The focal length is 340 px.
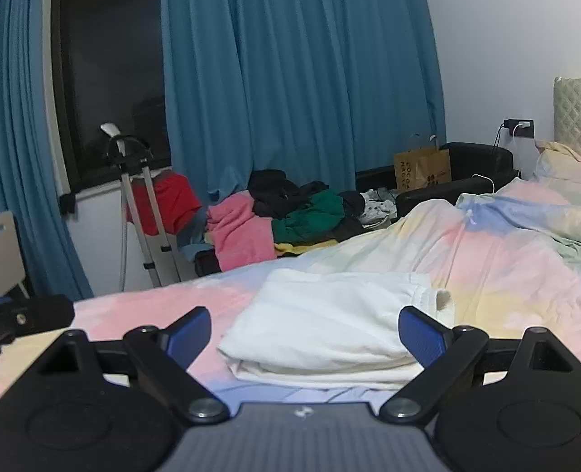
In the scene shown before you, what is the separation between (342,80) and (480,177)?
989 millimetres

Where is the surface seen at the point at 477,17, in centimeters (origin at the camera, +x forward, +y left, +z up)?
(133.5, -100.3, 119.4)

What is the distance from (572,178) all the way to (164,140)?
2085 millimetres

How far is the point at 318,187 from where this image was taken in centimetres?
169.8

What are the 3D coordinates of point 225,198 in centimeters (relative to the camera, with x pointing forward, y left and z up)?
(183.6, 36.1, 20.9)

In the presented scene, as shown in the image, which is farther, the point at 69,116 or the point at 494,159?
the point at 69,116

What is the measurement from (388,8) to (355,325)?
81.91 inches

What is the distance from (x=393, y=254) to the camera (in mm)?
810

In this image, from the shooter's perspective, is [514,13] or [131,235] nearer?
[514,13]

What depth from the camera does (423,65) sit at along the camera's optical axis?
6.194 feet

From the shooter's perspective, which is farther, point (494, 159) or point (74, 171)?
point (74, 171)

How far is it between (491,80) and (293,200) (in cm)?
126.9

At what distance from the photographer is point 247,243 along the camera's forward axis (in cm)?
155.9

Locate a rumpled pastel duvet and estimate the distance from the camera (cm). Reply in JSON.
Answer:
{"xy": [526, 239], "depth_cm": 69.6}

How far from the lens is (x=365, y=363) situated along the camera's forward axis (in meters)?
0.413

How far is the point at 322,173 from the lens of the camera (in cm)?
200.7

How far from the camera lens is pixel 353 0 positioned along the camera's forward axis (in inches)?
66.30

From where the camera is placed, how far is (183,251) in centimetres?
175.0
